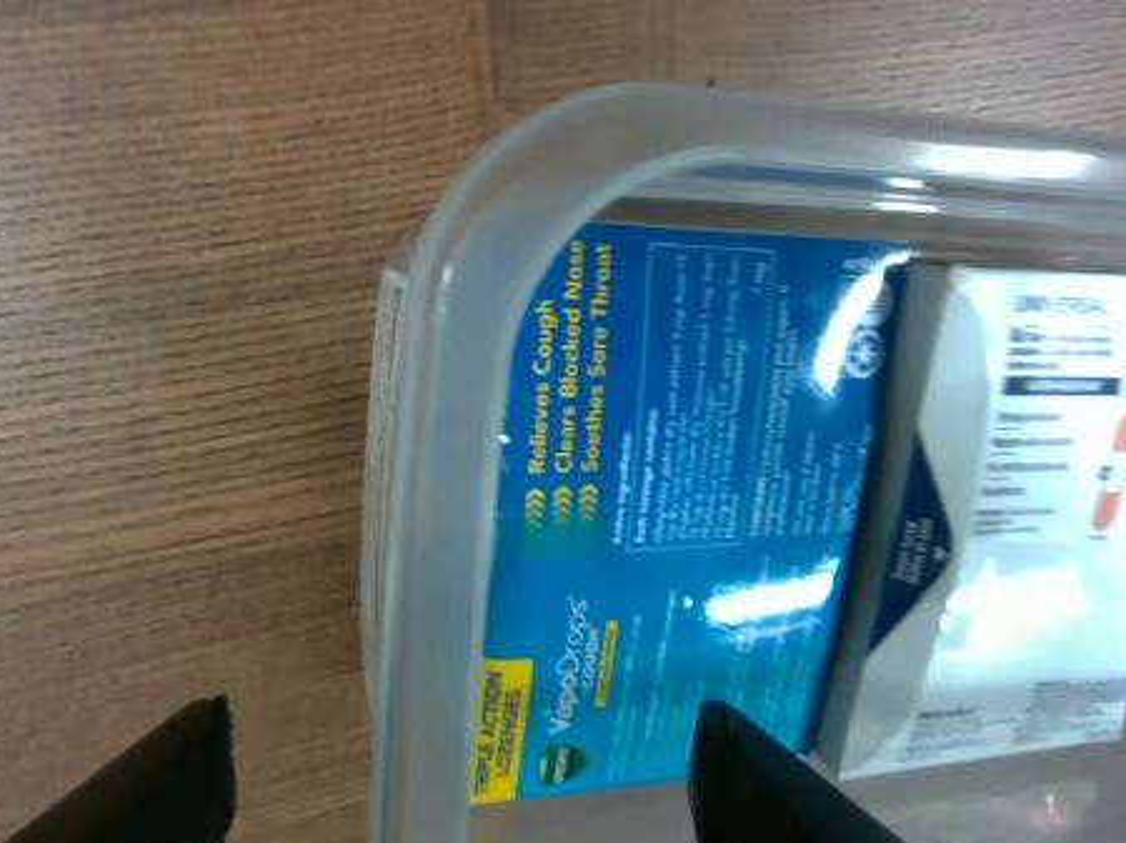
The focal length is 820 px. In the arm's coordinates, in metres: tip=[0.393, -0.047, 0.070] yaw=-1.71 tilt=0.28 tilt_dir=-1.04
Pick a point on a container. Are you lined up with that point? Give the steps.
Container: pixel (1124, 814)
Going straight down, the gripper lands at: (378, 509)
Gap right in the image ~ 0.244 m
Gap up in the image ~ -0.125 m
Image right, in the arm's axes = (cos(yaw), sin(yaw)) = (cos(-1.71), sin(-1.71)) = (-0.139, -0.990)
Image up, in the arm's axes = (-sin(yaw), cos(yaw)) = (0.990, -0.139)
Move = gap right * image right + gap up * image up = 0.244 * (-0.139, -0.990) + (-0.125) * (0.990, -0.139) = (-0.158, -0.224) m
Goal = tip + move = (0.393, -0.047) + (-0.158, -0.224) = (0.235, -0.271) m
Length of the move = sqrt((-0.158)**2 + (-0.224)**2) = 0.274 m
Lined up (within 0.02 m)? 0.274 >= 0.02, so no
